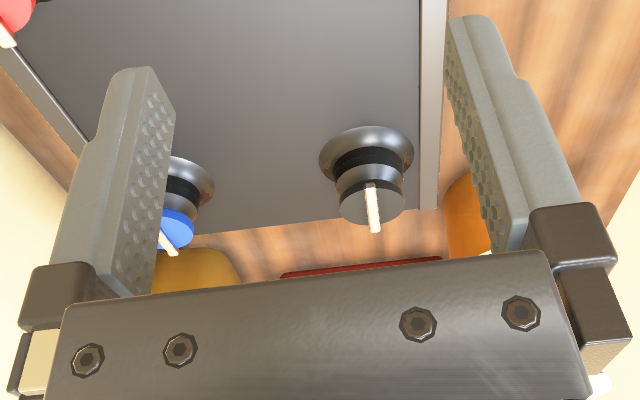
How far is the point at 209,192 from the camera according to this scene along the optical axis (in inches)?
14.61

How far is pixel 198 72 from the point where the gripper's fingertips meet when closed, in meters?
0.174

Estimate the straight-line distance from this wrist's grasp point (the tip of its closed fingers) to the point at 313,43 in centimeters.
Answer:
15.4

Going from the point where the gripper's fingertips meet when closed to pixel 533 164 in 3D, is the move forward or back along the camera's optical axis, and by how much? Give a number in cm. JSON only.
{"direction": "back", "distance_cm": 3.7}

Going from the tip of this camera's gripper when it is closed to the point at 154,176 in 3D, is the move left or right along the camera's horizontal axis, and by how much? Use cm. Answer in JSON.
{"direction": "left", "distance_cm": 3.2}

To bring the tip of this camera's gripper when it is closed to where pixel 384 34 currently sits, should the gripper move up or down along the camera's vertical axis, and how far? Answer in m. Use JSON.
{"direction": "up", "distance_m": 0.054}

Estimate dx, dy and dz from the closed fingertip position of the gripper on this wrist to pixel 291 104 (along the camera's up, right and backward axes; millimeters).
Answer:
(25, -12, -181)

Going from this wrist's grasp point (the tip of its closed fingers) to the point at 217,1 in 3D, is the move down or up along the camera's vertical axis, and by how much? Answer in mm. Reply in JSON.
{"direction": "up", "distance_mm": 64}

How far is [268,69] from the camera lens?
0.285m

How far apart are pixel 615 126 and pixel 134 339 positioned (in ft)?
1.368

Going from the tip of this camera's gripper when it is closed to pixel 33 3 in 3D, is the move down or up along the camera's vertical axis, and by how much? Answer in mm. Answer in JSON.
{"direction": "up", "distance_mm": 46}

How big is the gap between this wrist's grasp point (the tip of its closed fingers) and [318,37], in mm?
152

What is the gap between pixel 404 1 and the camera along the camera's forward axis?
10.01 inches

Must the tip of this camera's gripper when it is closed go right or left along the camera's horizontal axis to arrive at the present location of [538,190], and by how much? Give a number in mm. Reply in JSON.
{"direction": "right", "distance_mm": 41}

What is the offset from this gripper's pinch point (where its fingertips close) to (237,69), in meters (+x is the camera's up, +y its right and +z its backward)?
(0.040, -0.041, -0.158)

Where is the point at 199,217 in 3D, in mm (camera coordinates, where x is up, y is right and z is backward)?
(-14, -93, -401)

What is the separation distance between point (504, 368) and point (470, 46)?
72mm

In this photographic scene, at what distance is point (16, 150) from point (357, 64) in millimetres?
261

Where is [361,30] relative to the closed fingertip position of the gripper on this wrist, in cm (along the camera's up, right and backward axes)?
(5.5, 2.6, -14.1)

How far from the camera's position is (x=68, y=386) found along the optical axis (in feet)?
0.225
